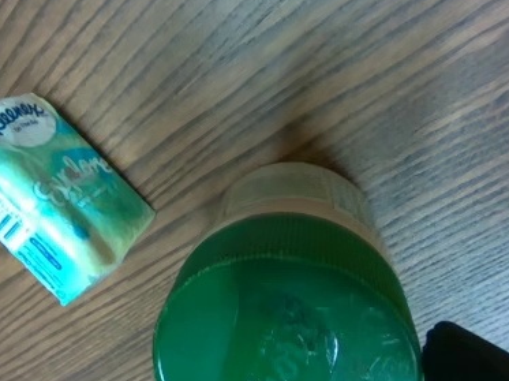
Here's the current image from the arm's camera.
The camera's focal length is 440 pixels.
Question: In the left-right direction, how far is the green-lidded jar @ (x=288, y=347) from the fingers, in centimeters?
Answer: right by 1.7 centimeters

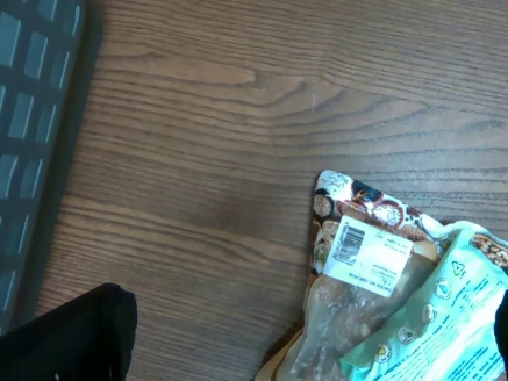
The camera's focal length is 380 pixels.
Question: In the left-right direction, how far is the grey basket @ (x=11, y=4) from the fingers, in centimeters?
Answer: left by 15.2 centimeters

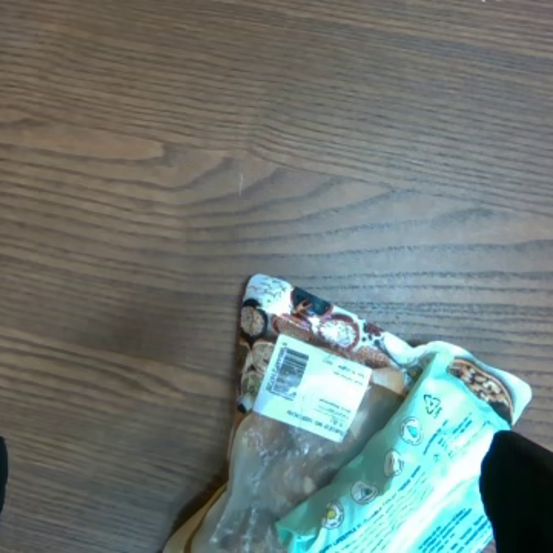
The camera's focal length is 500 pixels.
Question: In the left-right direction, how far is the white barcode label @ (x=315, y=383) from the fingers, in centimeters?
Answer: right by 3.8 centimeters

